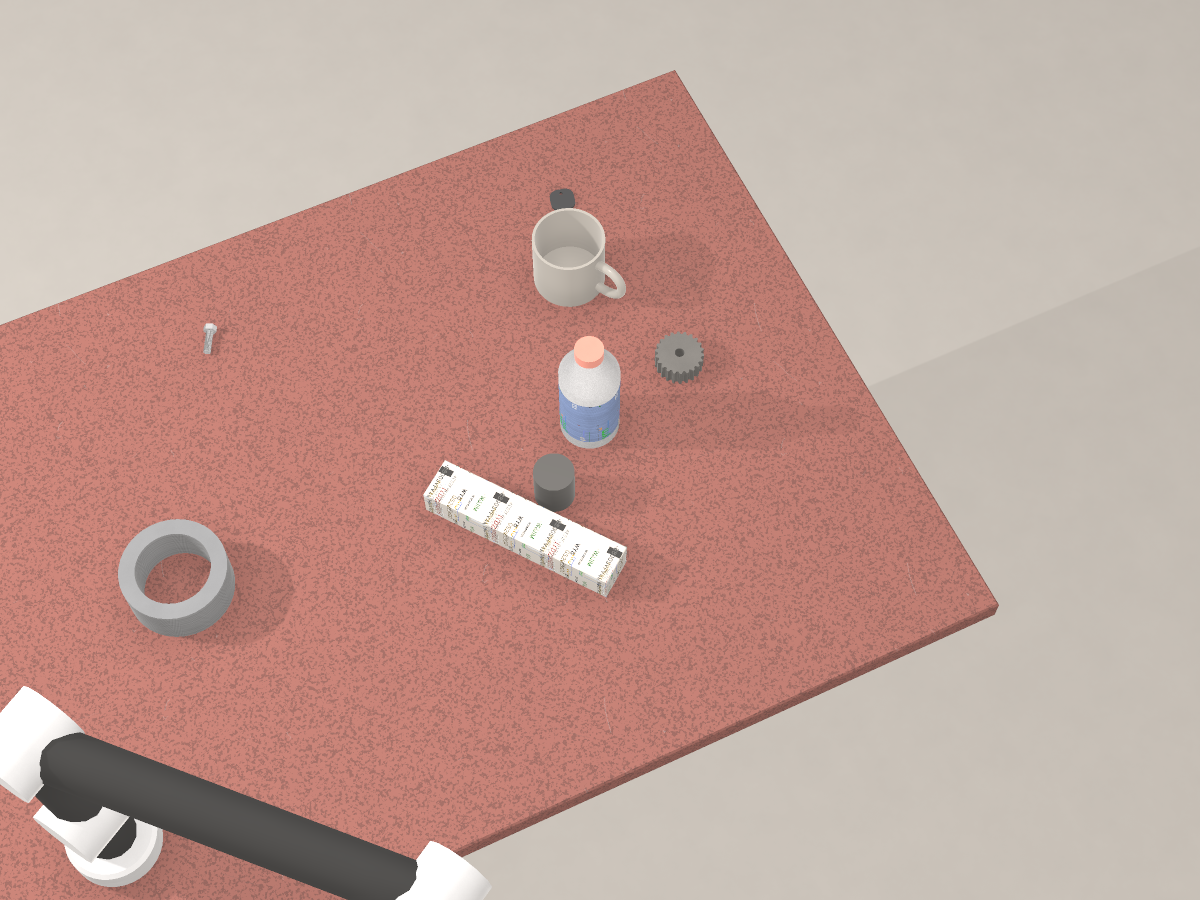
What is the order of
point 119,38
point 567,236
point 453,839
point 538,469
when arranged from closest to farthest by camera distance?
point 453,839
point 538,469
point 567,236
point 119,38

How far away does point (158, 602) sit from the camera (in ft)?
6.190

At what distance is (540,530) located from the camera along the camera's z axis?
1934mm

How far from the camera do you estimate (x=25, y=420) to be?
2.033m

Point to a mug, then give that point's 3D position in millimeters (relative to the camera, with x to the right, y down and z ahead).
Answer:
(572, 259), at (-31, -212, 2120)

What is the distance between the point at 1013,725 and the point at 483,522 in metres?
0.979

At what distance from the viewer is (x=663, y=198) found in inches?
85.11

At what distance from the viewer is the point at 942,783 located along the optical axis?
2542mm

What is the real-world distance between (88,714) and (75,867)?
164 millimetres

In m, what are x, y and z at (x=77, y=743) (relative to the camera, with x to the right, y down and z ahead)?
(-0.436, 0.245, 1.592)

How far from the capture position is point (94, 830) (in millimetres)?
1692

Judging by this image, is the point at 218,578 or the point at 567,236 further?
the point at 567,236

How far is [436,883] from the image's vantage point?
1.578 metres

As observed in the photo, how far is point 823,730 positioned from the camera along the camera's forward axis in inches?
101.39

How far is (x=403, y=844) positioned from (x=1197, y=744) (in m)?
1.239

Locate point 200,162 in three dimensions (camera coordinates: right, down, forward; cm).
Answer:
(-62.7, -45.1, 299.5)

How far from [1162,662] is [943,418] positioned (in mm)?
465

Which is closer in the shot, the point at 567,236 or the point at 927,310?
the point at 567,236
